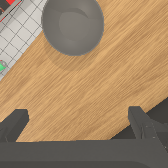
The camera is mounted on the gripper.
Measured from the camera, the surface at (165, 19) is 330mm away.
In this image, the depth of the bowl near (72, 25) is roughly 337mm.
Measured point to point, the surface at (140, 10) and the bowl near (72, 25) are 166mm apart.
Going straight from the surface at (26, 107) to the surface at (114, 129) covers 295mm.
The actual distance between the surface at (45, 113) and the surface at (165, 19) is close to 425mm.
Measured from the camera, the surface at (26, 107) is 438mm away.
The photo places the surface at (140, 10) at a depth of 324mm.
